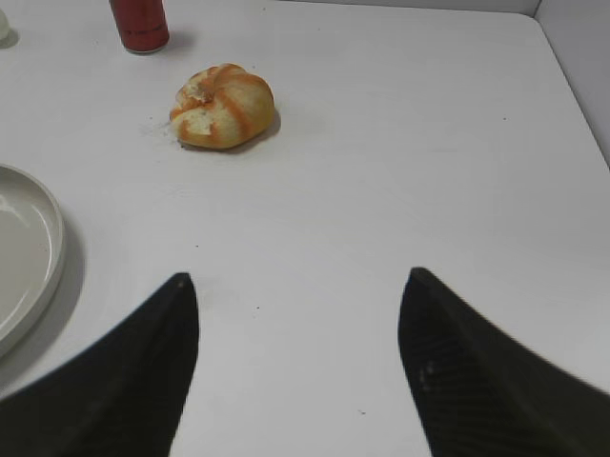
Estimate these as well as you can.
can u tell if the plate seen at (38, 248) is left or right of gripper I'm going with left.
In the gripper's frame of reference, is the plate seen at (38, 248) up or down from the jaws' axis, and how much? The gripper should go 4.3 inches down.
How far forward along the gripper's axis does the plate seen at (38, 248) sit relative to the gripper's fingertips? 9.4 inches along the approach axis.
